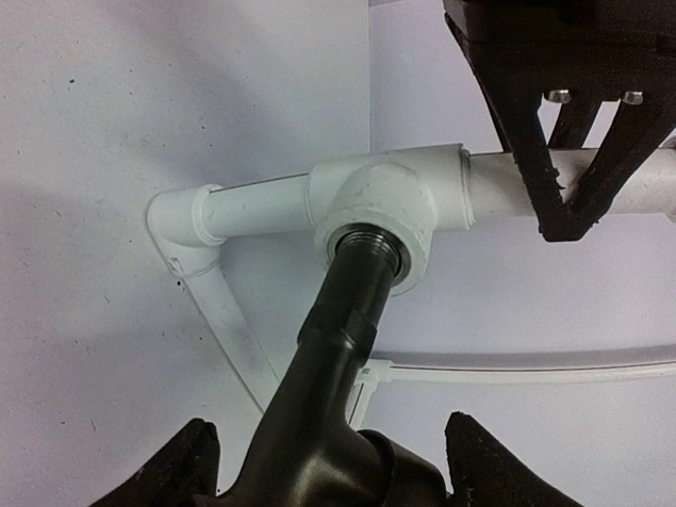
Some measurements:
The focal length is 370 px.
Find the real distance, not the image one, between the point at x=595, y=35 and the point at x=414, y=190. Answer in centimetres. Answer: 8.0
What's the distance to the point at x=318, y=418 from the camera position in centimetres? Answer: 7.4
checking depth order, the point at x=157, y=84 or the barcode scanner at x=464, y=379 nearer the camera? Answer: not found
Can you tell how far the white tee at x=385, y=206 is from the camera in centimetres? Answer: 11.6
